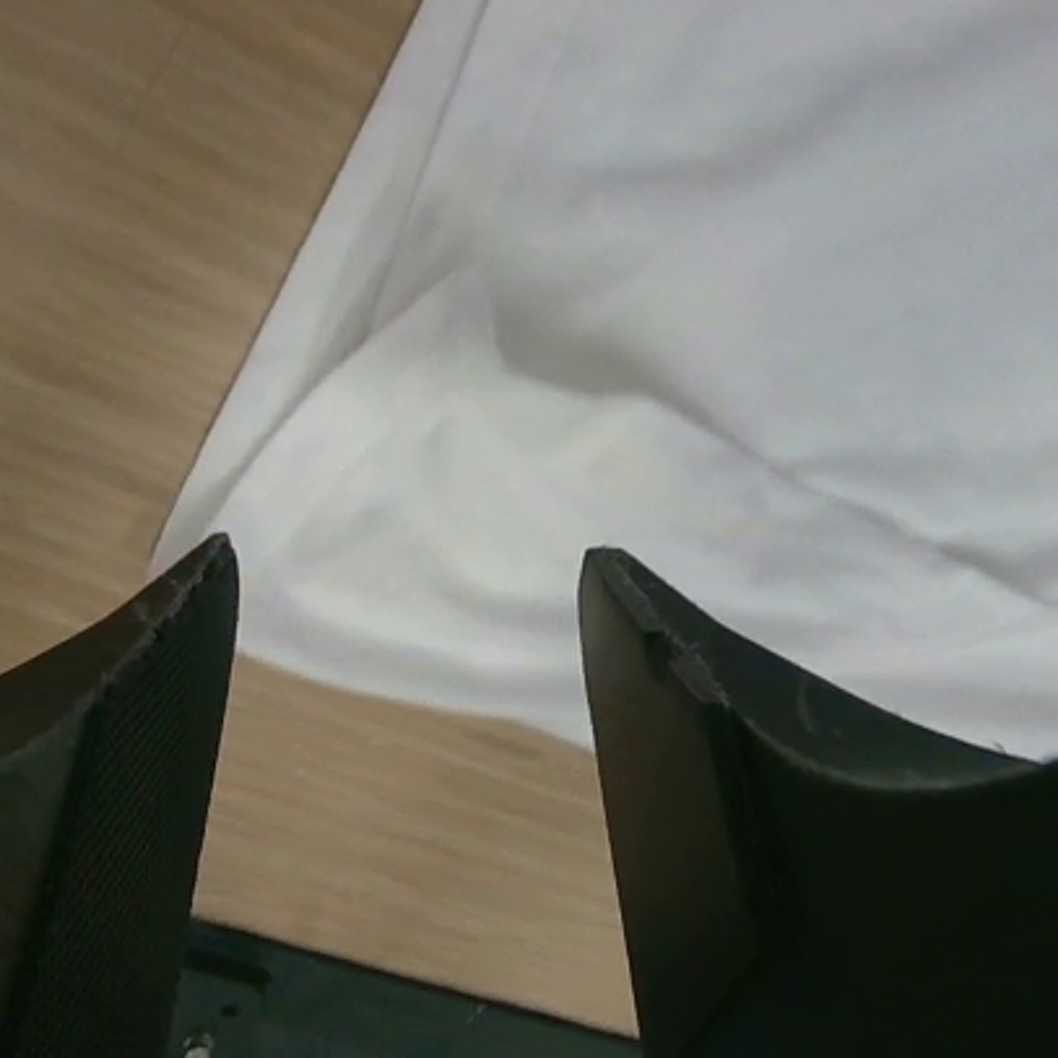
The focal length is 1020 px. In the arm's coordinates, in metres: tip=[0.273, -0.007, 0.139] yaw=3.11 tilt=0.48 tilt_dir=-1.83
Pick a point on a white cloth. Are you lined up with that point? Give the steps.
White cloth: at (791, 237)
Spot straight below the gripper: (367, 335)
Gap right in the picture: about 0.113 m
Gap up in the picture: about 0.019 m
Picture right, in the arm's axes = (cos(yaw), sin(yaw)) = (cos(3.11), sin(3.11)) = (-1.000, 0.032)
Picture up, in the arm's axes = (-sin(yaw), cos(yaw)) = (-0.032, -1.000)
Move = gap right * picture right + gap up * picture up = 0.113 * (-1.000, 0.032) + 0.019 * (-0.032, -1.000) = (-0.114, -0.015) m
Goal = tip + move = (0.273, -0.007) + (-0.114, -0.015) = (0.159, -0.022) m
Distance to move = sqrt((-0.114)^2 + (-0.015)^2) = 0.115 m
Lined up (within 0.02 m)? 0.115 >= 0.02, so no
